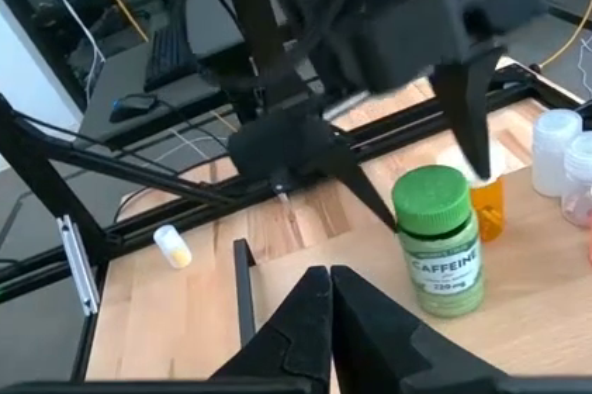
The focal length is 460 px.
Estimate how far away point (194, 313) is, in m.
0.58
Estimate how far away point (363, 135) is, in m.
0.74
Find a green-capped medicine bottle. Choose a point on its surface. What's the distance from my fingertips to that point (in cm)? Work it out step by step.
Where the fingertips would meet: pixel (335, 282), depth ~ 10.9 cm
Green-capped medicine bottle: pixel (439, 239), depth ~ 26.1 cm
Forward = object depth - fingertip depth = 26.1 - 10.9 = 15.2 cm
Right of the fingertips ~ 7.4 cm
Down from the fingertips ~ 0.1 cm
Total distance = sqrt(forward**2 + right**2 + down**2) = sqrt(15.2**2 + 7.4**2 + 0.1**2) = 16.9 cm
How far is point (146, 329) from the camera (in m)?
0.59
